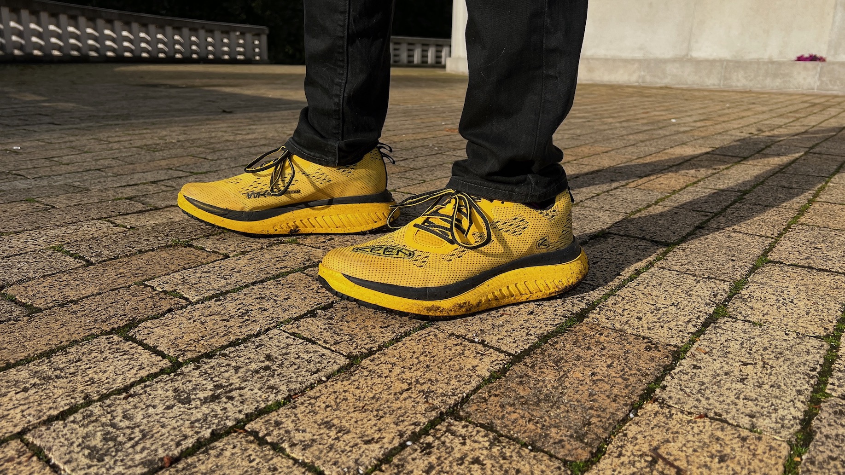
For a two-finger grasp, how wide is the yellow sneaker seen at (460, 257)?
12.9 cm
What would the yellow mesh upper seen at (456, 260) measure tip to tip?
25.9 cm
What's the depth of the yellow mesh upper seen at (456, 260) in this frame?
88.0 cm
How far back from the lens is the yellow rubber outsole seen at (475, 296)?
87.4 cm
